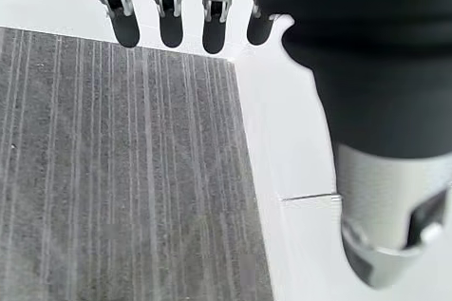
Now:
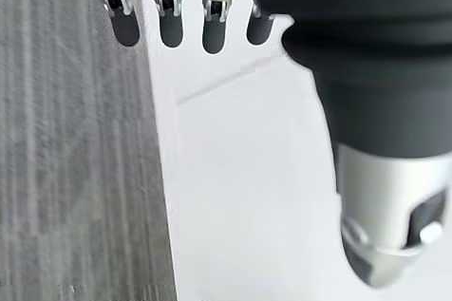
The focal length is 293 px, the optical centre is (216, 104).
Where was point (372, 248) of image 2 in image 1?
on the gripper
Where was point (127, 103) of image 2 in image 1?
[231, 194]
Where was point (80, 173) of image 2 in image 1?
[194, 271]
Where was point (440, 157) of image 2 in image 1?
on the gripper
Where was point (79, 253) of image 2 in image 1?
out of view
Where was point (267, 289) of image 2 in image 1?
out of view
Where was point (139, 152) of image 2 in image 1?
[244, 246]
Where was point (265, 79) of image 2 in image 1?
hidden
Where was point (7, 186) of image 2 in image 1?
[136, 287]
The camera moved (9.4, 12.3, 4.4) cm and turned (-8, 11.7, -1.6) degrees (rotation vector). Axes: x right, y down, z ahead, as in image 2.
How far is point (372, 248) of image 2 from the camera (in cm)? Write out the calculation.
Match in image 1: it moves with the camera, so can't triangulate
Depth ≈ 6.7 cm
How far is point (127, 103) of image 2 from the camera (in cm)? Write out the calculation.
Match in image 1: (231, 194)
Lens distortion: small
With the camera's turn undone = (231, 194) rotated by (8, -11.7, 1.6) degrees = (169, 151)
Parallax in y = 151 - 103 = 48 px
Pixels from centre = 151 - 104 = 47 px
Depth = (focal length * move down - pixels from centre * move ahead) / parallax = (293 * 12.3 - 47 * 4.4) / 48 = (3603.9 - 206.8) / 48 = 3397.1 / 48 = 70.8 cm
